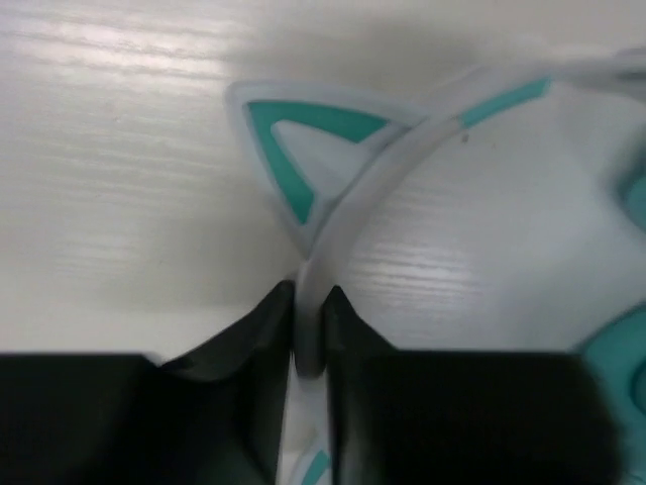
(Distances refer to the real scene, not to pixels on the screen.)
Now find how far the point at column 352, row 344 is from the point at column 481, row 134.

9.1 centimetres

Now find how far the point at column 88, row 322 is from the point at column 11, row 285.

2.7 centimetres

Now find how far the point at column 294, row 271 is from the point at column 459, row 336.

7.7 centimetres

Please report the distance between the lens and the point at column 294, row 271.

14.7 centimetres

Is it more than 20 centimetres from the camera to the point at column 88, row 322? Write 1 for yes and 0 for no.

0

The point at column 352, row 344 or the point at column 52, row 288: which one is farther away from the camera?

the point at column 52, row 288

